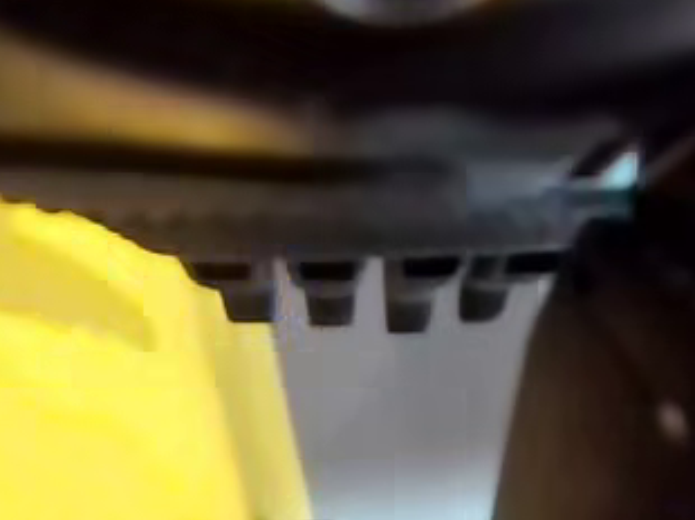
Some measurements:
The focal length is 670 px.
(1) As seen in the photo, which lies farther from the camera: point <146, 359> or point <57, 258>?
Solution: Point <146, 359>
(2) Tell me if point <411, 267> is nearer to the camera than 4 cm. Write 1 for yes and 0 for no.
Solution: 0
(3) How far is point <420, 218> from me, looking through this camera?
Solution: 7 cm
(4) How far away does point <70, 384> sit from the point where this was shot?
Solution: 16 cm
